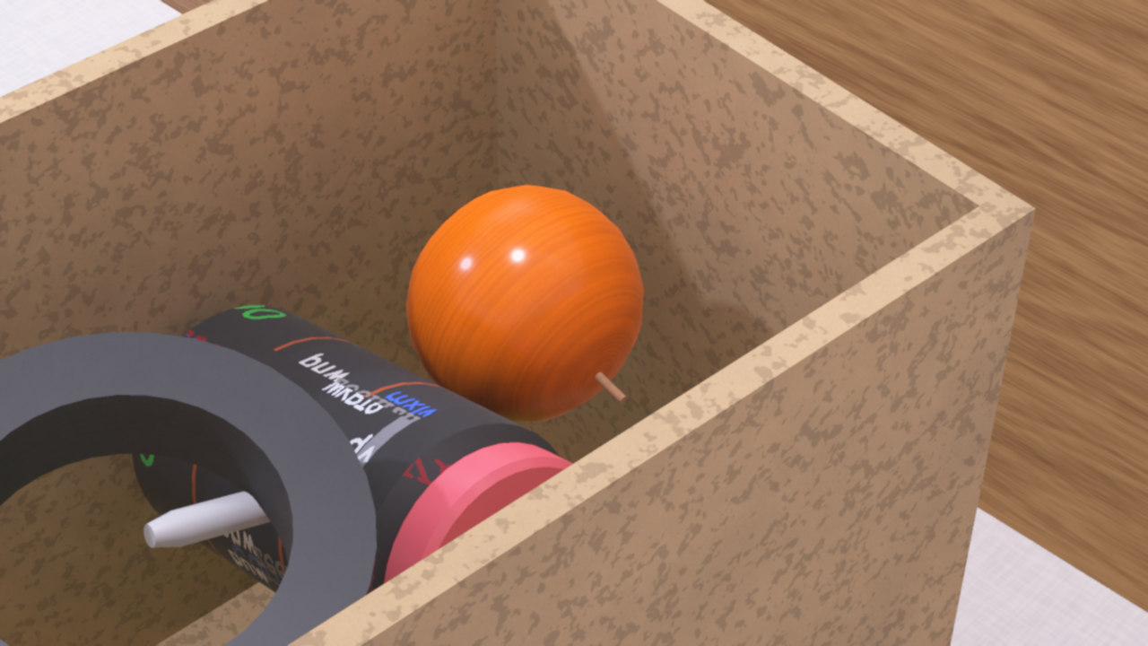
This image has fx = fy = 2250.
Tell me the distance between the camera and the plug at (204, 520).
0.535 m
Checking: how far is the spot at pixel (690, 246) from my camera right now?
0.642 m
Depth of the spot at pixel (1105, 579) from the viewer?
1.184 m
distance camera the spot at pixel (269, 318)
0.632 m
I want the one farther from the camera, the spot at pixel (177, 580) or the spot at pixel (1035, 345).
the spot at pixel (1035, 345)
